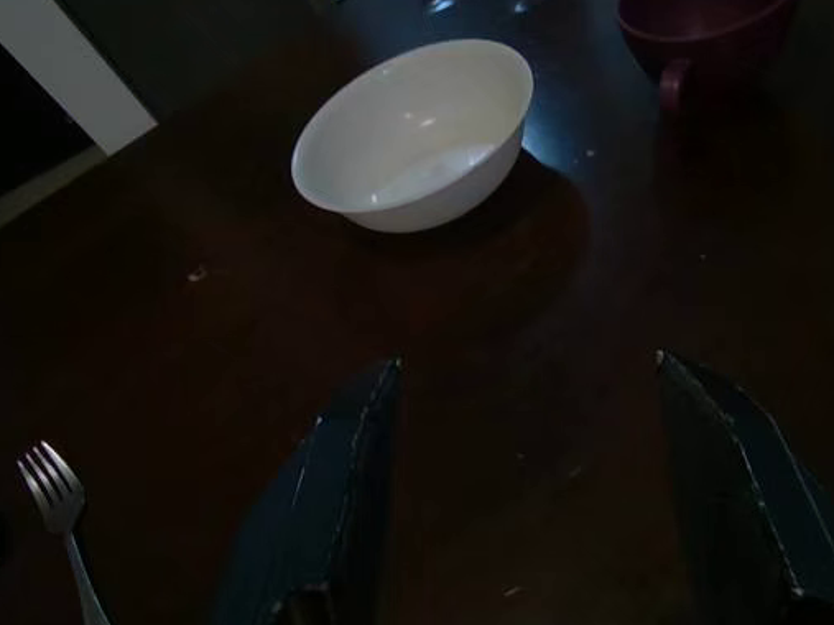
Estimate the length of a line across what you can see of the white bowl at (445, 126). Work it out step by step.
True size ≈ 14.2 cm
Edges: (305, 197), (531, 84)
Size in pixels = √((531 - 305)² + (197 - 84)²) = 253 px
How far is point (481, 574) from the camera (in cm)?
26.3
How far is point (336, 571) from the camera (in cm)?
6.7
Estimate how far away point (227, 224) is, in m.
0.471
